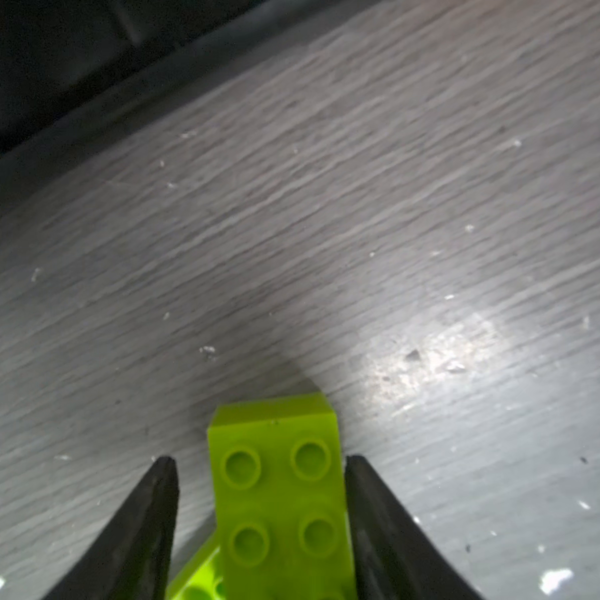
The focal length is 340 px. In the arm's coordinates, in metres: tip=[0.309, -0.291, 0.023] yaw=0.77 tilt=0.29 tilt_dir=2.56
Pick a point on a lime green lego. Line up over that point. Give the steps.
Lime green lego: pixel (273, 440)
Where the gripper would land: (253, 481)
Gap right in the image ≈ 0.006 m
Gap up in the image ≈ 0.019 m
Image right, in the arm's axes = (cos(yaw), sin(yaw)) = (cos(0.77), sin(0.77)) = (0.718, 0.696)
Image up, in the arm's axes = (-sin(yaw), cos(yaw)) = (-0.696, 0.718)
Move = gap right × image right + gap up × image up = 0.006 × (0.718, 0.696) + 0.019 × (-0.696, 0.718) = (-0.009, 0.018) m
New position = tip + move = (0.309, -0.291) + (-0.009, 0.018) = (0.300, -0.273) m
Length of the move = √((-0.009)² + 0.018²) = 0.02012 m
Lined up already (within 0.02 m)? 0.02012 ≥ 0.02, so no
